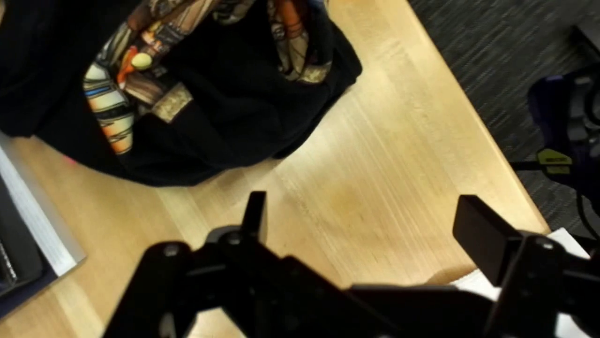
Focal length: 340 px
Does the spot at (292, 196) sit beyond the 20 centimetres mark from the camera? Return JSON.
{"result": true}
